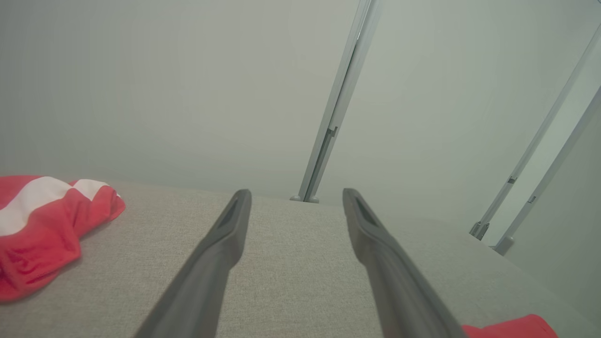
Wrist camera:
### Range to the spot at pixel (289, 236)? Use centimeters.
34.6 centimeters

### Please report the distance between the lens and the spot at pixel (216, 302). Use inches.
2.7 inches

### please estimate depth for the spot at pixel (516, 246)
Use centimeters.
96.3 centimeters

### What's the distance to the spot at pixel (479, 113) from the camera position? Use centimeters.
84.7 centimeters

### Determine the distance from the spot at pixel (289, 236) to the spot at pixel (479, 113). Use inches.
36.1 inches

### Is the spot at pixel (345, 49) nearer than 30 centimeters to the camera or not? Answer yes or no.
no

